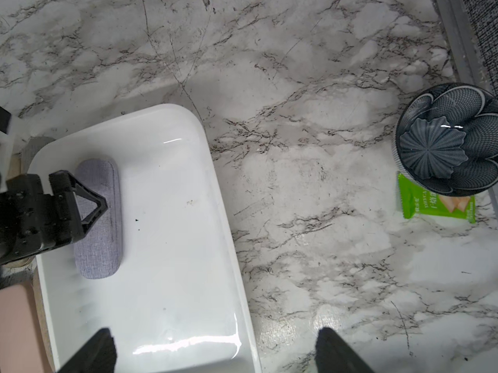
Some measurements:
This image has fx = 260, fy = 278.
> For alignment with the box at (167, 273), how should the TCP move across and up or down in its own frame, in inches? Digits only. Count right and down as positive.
-2.9, 6.7
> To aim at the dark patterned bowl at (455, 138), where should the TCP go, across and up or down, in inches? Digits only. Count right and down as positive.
11.3, -0.2
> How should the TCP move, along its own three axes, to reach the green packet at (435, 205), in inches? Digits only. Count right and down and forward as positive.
10.4, 2.4, 8.8
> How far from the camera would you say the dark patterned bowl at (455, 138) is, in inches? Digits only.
12.6
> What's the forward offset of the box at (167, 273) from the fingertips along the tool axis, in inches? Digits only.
9.1
